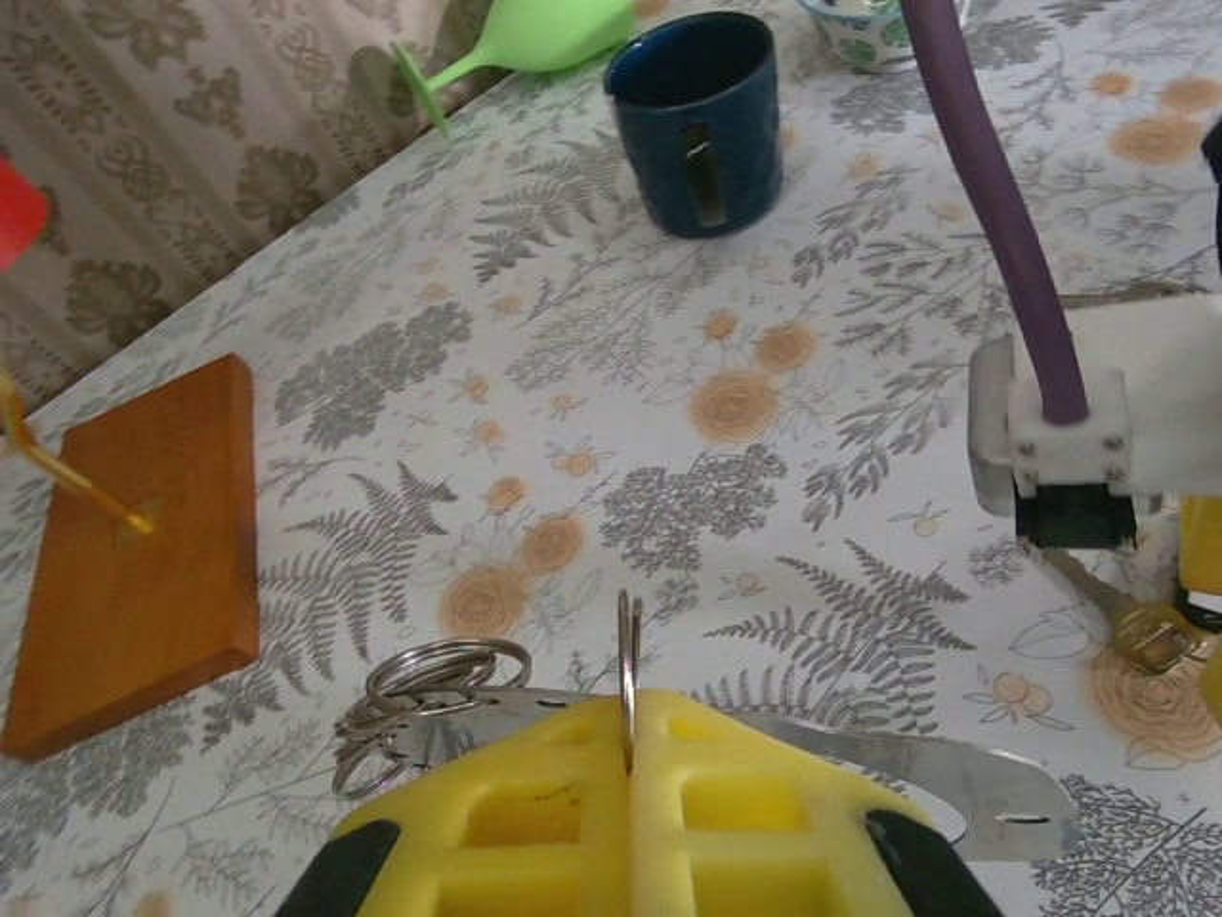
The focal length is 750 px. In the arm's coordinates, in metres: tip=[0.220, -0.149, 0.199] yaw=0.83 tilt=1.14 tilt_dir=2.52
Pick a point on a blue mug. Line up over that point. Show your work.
Blue mug: at (690, 86)
Where the gripper would land: (787, 916)
Gap right in the picture ≈ 0.011 m (as if seen from straight overhead; perspective puts the point's pixel left of the landing spot)
Gap up in the picture ≈ 0.397 m
Picture right, in the arm's axes = (cos(yaw), sin(yaw)) = (cos(0.83), sin(0.83)) = (0.675, 0.738)
Picture up, in the arm's axes = (-sin(yaw), cos(yaw)) = (-0.738, 0.675)
Move = gap right · picture right + gap up · picture up = 0.011 · (0.675, 0.738) + 0.397 · (-0.738, 0.675) = (-0.286, 0.276) m
Target = tip + move = (0.220, -0.149) + (-0.286, 0.276) = (-0.066, 0.127) m
Length of the move = √((-0.286)² + 0.276²) = 0.397 m
Lined up before moving (within 0.02 m)? 0.397 ≥ 0.02, so no
